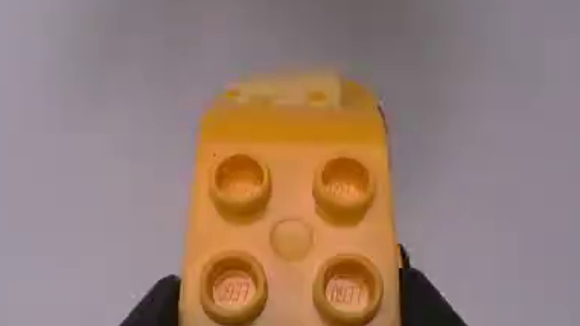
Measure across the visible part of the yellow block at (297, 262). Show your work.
Actual span: about 3.2 cm
Opposite edges: (184, 262), (398, 262)
Span in pixels = 398 - 184 = 214 px
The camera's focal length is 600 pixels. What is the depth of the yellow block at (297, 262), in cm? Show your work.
Distance from the camera = focal length * actual span / span in pixels = 600 * 3.2 / 214 = 9.0 cm
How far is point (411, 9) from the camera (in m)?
0.25
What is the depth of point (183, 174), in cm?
21.0
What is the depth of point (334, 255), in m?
0.09
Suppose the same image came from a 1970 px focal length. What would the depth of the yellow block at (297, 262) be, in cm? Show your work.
Distance from the camera = focal length * actual span / span in pixels = 1970 * 3.2 / 214 = 29.5 cm
